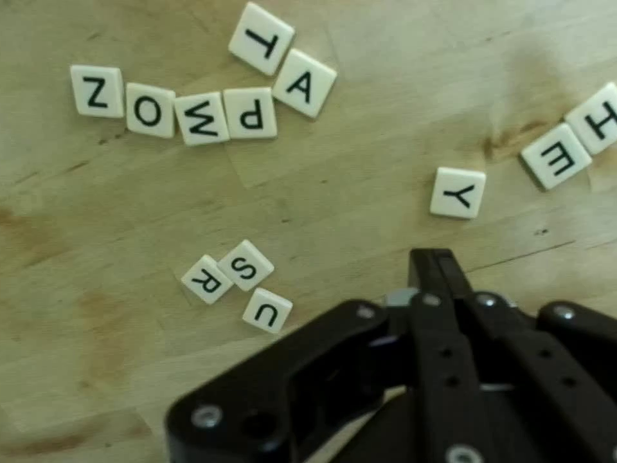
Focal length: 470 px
i need the depth for point [25, 294]
Give it in cm. Roughly is fine. Don't use digits.
Twenty-five centimetres
Work out how far point [236, 165] is from the camera's viewpoint. Give it in cm. Roughly is fine. Don't use digits.
Twenty centimetres
Looking at this photo, what's the depth of point [366, 274]? Give it in cm. Roughly is fine. Don't use digits.
Twenty-one centimetres
